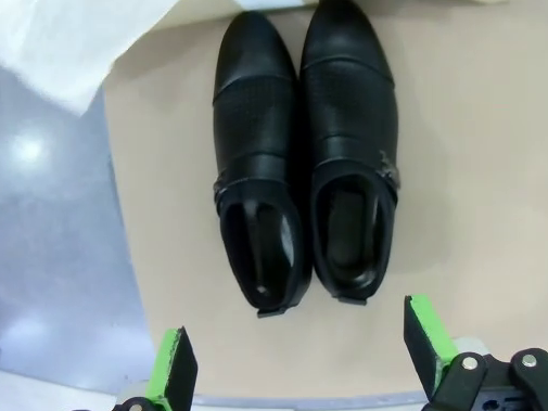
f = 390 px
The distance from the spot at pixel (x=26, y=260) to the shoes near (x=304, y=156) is 66.0 inches.
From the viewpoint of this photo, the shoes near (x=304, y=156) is 12.8 inches away.
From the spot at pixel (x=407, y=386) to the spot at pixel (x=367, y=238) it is 9.5 inches.
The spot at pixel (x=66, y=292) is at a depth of 60.1 inches.
